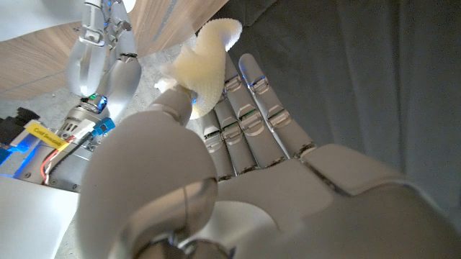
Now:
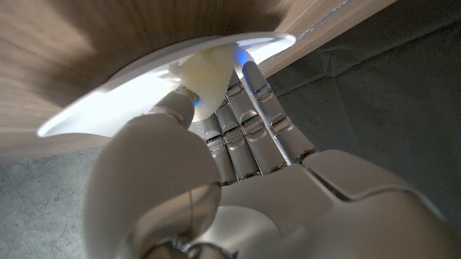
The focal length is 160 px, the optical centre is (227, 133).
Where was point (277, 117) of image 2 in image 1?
moved
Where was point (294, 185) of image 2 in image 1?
moved
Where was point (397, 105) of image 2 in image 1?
[293, 40]
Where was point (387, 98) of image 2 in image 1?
[287, 35]
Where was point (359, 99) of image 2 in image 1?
[270, 38]
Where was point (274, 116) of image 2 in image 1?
moved
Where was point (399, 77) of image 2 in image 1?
[293, 13]
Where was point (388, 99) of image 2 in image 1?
[288, 36]
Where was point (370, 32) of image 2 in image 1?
out of view
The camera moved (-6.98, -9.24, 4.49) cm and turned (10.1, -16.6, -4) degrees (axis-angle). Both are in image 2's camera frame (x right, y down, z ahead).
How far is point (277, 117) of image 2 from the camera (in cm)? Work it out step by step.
Same point in image 1: it moved, so can't triangulate
Depth by eye ≈ 10.4 cm
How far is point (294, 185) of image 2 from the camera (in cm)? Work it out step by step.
Same point in image 1: it moved, so can't triangulate
Depth by eye ≈ 6.2 cm
